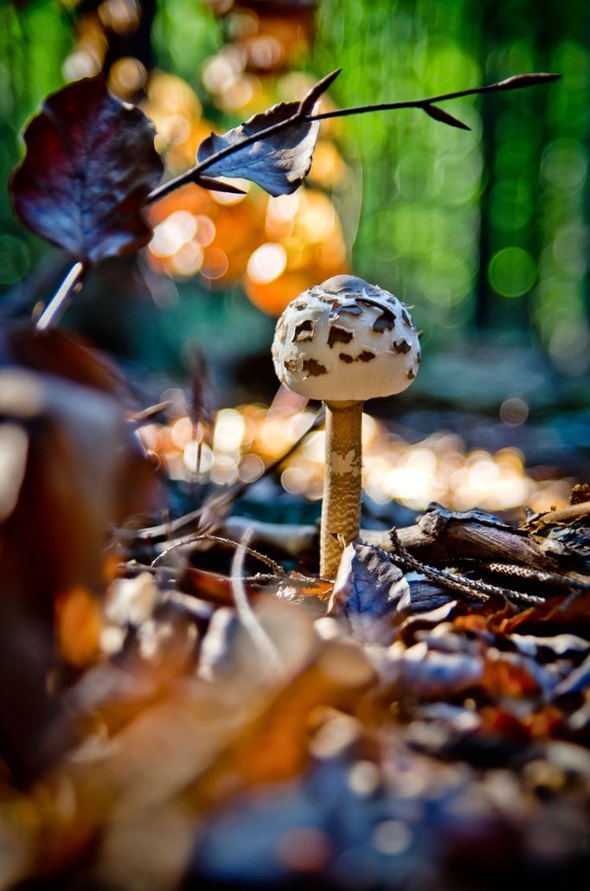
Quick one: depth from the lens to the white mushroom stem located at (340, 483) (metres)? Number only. 0.400
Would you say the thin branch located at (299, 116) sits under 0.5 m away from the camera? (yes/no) yes
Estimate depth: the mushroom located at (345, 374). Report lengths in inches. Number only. 14.2
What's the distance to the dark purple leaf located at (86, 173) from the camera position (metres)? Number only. 0.328
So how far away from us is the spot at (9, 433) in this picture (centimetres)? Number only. 24.3
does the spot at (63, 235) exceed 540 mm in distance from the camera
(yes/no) no
